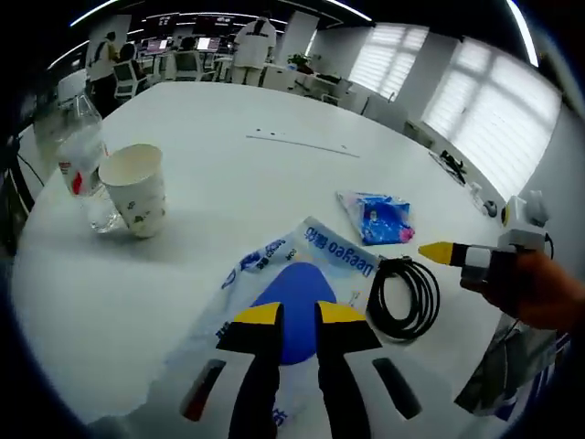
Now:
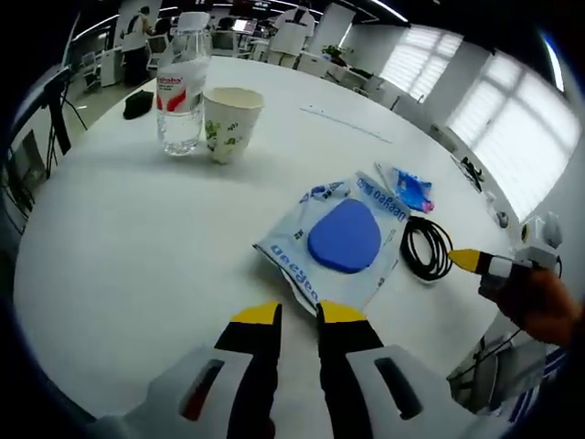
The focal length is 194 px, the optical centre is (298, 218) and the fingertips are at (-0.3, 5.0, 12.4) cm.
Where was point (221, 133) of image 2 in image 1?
[125, 212]
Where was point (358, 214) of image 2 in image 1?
[306, 281]
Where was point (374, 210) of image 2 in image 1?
[328, 271]
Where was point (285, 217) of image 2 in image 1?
[204, 311]
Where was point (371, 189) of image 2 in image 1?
[325, 241]
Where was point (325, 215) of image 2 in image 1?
[261, 293]
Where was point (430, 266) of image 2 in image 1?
[408, 319]
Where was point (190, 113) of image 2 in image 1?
[95, 192]
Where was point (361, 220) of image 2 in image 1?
[309, 292]
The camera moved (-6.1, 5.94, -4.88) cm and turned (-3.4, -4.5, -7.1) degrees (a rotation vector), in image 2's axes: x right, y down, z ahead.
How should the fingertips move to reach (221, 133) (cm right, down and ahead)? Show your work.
Same point in image 1: (125, 212)
Lens distortion: too large to triangulate
Depth by eye ≈ 18.0 cm
Right of the camera ≈ -8.2 cm
Down from the camera ≈ -9.0 cm
From the fingertips = (right, down, depth) − fingertips = (-8.2, -9.0, 18.0) − (-0.3, 5.0, 12.4) = (-7.9, -14.0, 5.6) cm
Would the fingertips close on that exact spot? no
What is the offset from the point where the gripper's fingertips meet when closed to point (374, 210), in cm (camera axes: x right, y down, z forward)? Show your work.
Same point in image 1: (328, 271)
Lens distortion: small
Corrected for the turn = (328, 271) rotated by (3.4, 4.5, 7.1) degrees = (337, 264)
Disparity in y = 264 − 210 = 54 px
Pixels from centre = 264 − 218 = 46 px
Depth = (focal length × move down − pixels from centre × move ahead) ÷ disparity = (194 × 5.94 − 46 × (-4.88)) ÷ 54 = (1152.36 − (-224.48)) ÷ 54 = 1376.84 ÷ 54 = 25.5 cm
Right of the camera ≈ 10.5 cm
Down from the camera ≈ -1.0 cm
From the fingertips = (right, down, depth) − fingertips = (10.5, -1.0, 25.5) − (-0.3, 5.0, 12.4) = (10.8, -6.0, 13.1) cm
Would the fingertips close on that exact spot? no
